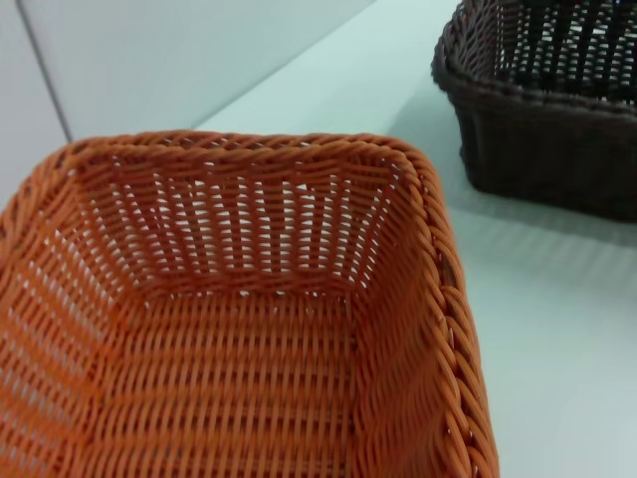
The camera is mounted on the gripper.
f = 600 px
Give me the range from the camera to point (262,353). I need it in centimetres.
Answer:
31.7 cm
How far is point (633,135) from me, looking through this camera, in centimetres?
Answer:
30.7 cm
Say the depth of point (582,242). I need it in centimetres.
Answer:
37.7 cm
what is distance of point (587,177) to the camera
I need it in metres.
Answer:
0.357 m
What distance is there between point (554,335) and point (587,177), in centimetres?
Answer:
9.8 cm
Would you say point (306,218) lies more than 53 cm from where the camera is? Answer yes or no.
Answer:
No
